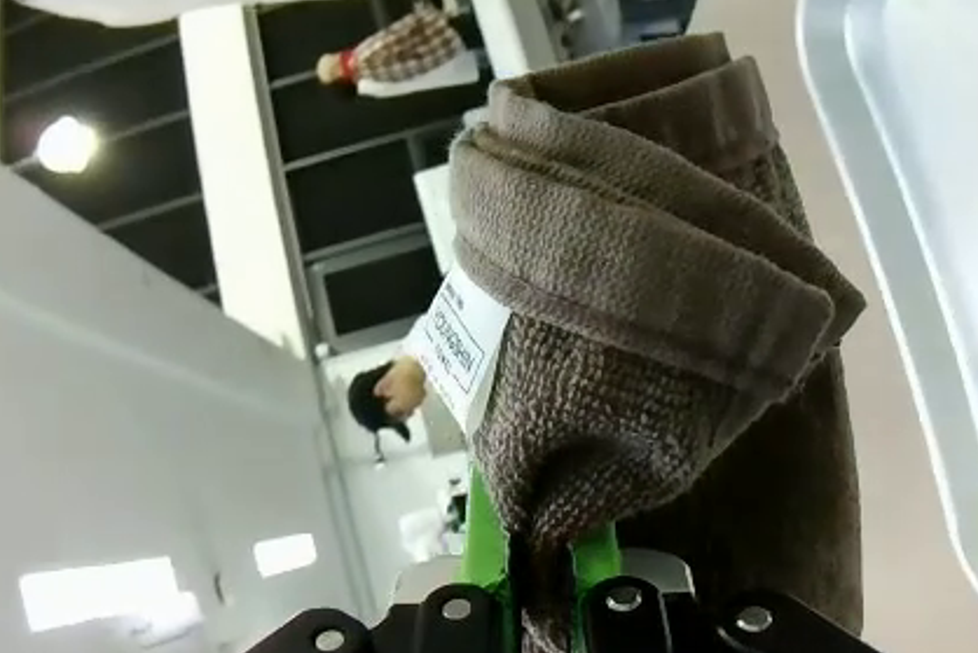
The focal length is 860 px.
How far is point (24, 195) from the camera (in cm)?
284.7
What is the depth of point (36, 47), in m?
5.017
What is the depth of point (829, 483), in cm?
13.7
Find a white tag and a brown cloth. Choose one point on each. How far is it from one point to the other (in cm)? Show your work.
White tag: at (452, 340), depth: about 12.7 cm
Brown cloth: at (625, 197), depth: about 11.4 cm
Gap in the image plane: about 3.2 cm
Depth gap = 12.7 - 11.4 = 1.3 cm
Total distance = sqrt(gap in the image plane^2 + depth gap^2) = sqrt(3.2^2 + 1.3^2) = 3.5 cm
